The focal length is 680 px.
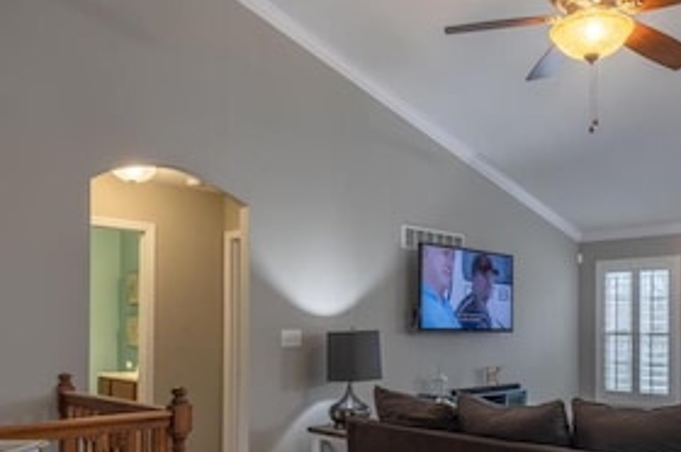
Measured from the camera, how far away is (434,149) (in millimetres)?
6184

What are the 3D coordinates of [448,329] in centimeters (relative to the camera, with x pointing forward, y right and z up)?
(589, 98, -92)

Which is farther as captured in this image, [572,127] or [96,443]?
[572,127]

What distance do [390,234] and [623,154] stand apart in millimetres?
2159

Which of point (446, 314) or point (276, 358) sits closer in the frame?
point (276, 358)

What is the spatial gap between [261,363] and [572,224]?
432 cm

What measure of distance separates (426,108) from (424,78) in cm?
46

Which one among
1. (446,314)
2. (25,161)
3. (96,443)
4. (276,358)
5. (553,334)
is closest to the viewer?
(96,443)

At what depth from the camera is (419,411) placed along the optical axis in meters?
3.64

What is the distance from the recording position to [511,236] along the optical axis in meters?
6.85

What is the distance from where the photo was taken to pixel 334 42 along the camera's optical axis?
535cm

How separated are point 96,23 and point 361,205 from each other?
2.18 meters

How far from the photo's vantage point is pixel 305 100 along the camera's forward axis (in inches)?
210

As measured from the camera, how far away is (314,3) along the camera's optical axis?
4936mm

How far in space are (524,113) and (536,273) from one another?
2.16 meters

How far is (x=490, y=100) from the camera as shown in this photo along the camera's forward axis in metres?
5.50

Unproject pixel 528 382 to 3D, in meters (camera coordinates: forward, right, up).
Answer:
(6.79, 1.99, -1.64)

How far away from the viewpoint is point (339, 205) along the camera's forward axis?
17.8 feet

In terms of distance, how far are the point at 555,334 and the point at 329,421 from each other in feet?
10.7

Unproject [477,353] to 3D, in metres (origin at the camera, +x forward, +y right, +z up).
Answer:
(6.29, 1.33, -1.22)

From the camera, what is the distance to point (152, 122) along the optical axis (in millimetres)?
4562

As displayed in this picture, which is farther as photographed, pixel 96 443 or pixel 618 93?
pixel 618 93

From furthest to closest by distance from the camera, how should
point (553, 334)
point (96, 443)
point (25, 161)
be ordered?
point (553, 334) → point (25, 161) → point (96, 443)
